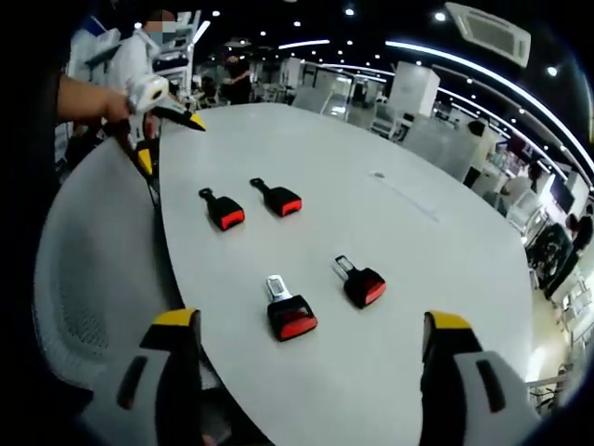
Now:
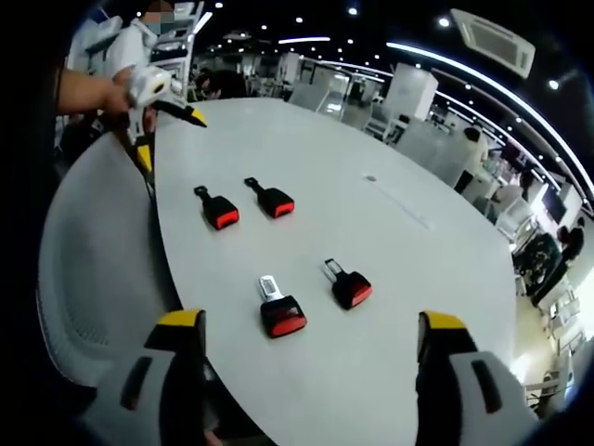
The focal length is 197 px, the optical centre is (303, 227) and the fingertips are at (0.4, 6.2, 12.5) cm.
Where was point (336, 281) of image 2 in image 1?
[348, 278]
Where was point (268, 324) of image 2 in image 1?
[276, 326]
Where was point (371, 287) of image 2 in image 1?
[385, 284]
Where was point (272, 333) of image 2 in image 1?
[280, 335]
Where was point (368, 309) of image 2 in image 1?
[382, 307]
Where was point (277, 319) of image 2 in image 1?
[285, 320]
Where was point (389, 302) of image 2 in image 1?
[403, 299]
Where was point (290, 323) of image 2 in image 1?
[300, 324]
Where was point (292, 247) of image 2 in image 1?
[301, 245]
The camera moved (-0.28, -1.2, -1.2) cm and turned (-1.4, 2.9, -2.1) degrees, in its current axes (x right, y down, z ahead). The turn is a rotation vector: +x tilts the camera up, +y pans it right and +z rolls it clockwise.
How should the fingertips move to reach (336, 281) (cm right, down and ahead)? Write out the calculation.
Match in image 1: (348, 278)
Lens distortion: small
Corrected for the turn = (348, 278) rotated by (1.4, -2.9, 2.1) degrees = (336, 274)
Disparity in y = 274 - 281 = -7 px, too small to triangulate
Estimated depth ≈ 28.8 cm
Right of the camera ≈ 5.1 cm
Down from the camera ≈ 8.2 cm
From the fingertips = (right, down, depth) - fingertips = (5.1, 8.2, 28.8) - (0.4, 6.2, 12.5) = (4.7, 2.0, 16.3) cm
Would the fingertips close on that exact spot? no
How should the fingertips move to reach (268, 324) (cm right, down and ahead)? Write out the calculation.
Match in image 1: (276, 326)
Lens distortion: small
Corrected for the turn = (276, 326) rotated by (1.4, -2.9, 2.1) degrees = (263, 320)
Disparity in x = 263 - 268 = -5 px, too small to triangulate
Estimated depth ≈ 21.5 cm
Right of the camera ≈ -4.2 cm
Down from the camera ≈ 11.8 cm
From the fingertips = (right, down, depth) - fingertips = (-4.2, 11.8, 21.5) - (0.4, 6.2, 12.5) = (-4.6, 5.6, 9.0) cm
Would the fingertips close on that exact spot? no
